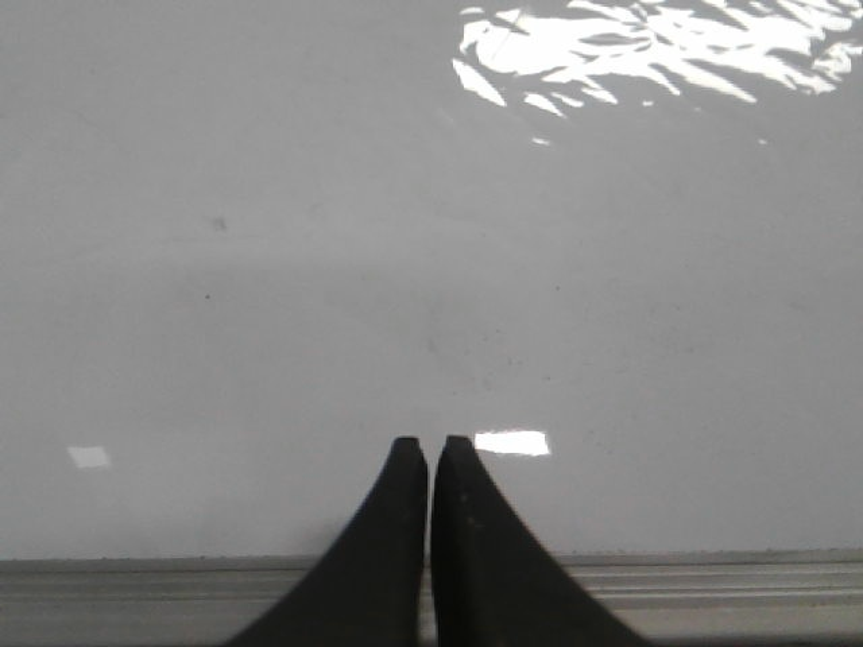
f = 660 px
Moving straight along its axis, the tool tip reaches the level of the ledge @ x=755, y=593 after 1.7 cm.
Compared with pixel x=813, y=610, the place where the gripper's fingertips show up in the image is higher.
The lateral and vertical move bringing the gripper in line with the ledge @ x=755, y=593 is 7.2 cm right and 4.2 cm down.
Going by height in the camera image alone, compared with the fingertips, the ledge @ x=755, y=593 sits lower.
